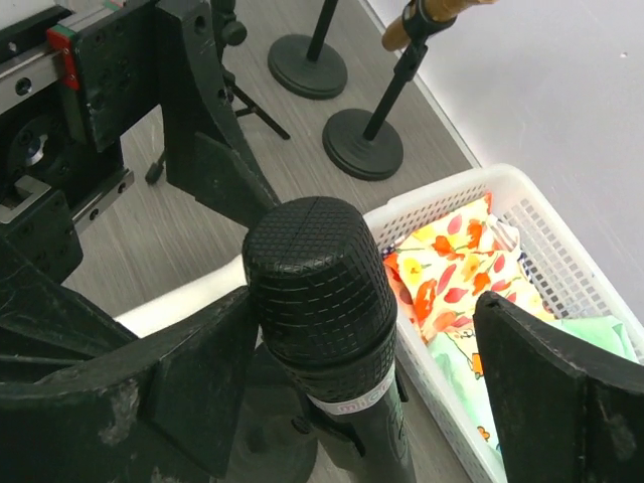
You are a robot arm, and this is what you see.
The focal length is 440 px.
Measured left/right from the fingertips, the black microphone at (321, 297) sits 0.011 metres left.
